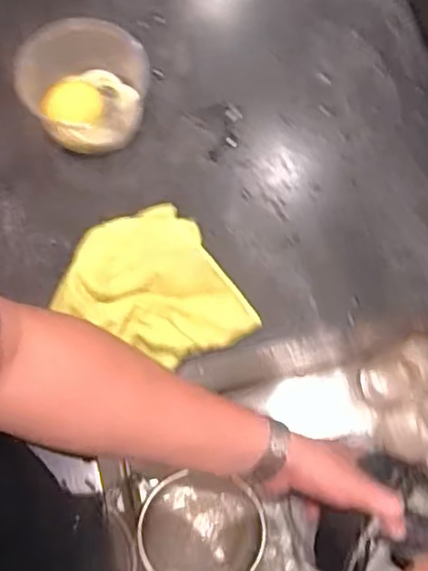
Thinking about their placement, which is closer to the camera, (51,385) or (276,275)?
(51,385)

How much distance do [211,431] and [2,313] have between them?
177mm

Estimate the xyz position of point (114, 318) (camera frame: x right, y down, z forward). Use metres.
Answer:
(-0.086, 0.029, 0.553)

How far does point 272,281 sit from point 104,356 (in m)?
0.211

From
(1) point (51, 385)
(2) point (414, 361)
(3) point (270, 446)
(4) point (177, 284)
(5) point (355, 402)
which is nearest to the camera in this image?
(1) point (51, 385)

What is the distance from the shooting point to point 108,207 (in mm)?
619

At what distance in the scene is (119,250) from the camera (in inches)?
22.65

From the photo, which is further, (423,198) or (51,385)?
(423,198)

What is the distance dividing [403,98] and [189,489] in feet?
1.723

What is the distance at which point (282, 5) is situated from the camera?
2.349ft

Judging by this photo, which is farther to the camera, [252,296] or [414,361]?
[414,361]

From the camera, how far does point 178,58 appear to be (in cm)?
66.4

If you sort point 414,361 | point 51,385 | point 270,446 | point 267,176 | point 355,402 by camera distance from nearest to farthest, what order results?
point 51,385 < point 270,446 < point 267,176 < point 414,361 < point 355,402

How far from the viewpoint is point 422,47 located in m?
0.664

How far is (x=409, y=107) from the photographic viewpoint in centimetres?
64.7

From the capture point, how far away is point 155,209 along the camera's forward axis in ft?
1.987

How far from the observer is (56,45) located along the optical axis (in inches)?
24.32

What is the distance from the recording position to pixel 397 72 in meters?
0.661

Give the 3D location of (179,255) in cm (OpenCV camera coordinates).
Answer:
(-3.2, -2.8, 58.1)

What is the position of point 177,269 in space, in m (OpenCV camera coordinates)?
(-0.033, -0.014, 0.576)

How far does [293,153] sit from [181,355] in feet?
0.794

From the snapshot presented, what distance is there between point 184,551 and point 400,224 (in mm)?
487

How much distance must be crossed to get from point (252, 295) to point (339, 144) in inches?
7.43
